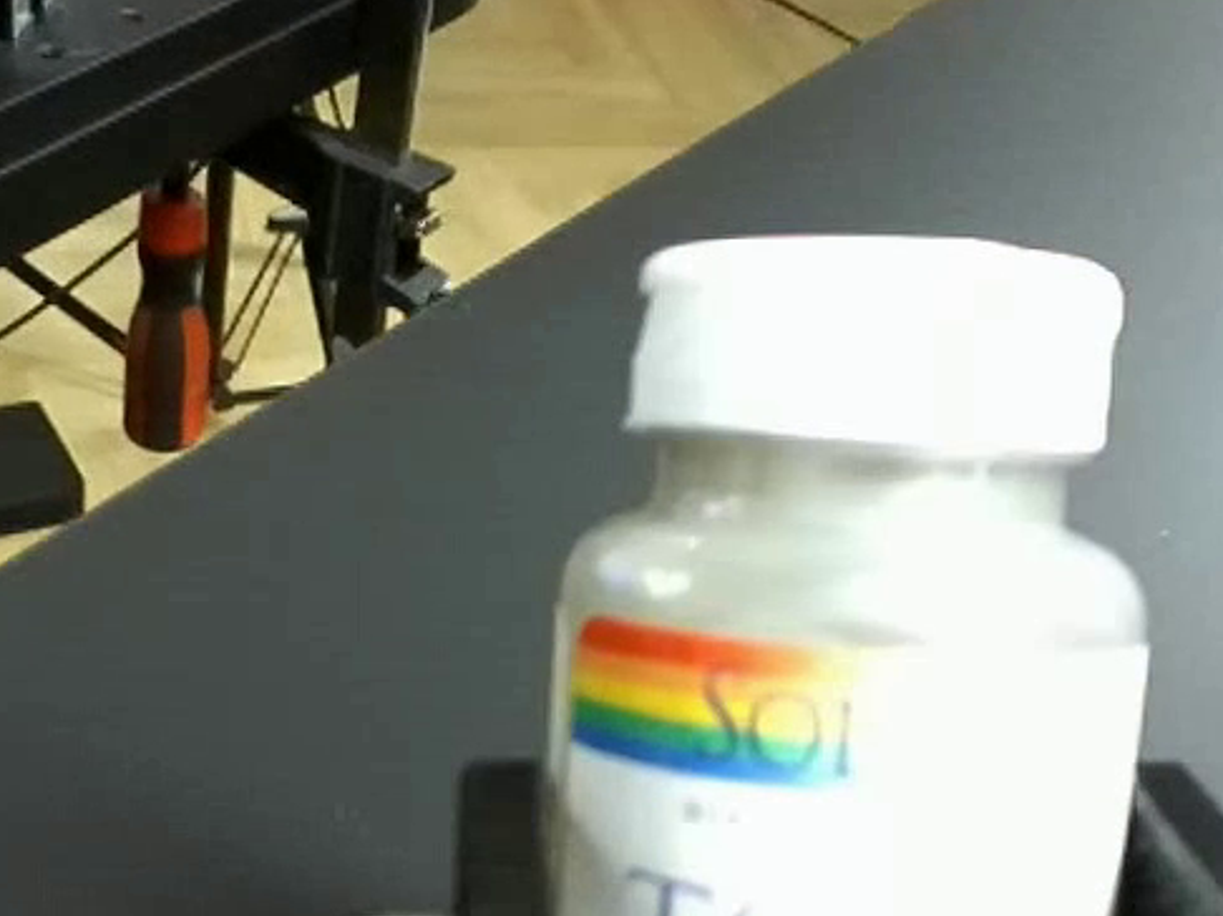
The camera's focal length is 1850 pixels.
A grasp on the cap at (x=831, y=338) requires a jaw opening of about 1.6 cm.
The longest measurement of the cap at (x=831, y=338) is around 3.8 cm.
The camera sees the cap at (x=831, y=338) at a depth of 14.2 cm.
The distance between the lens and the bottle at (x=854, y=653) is 14.0 cm.
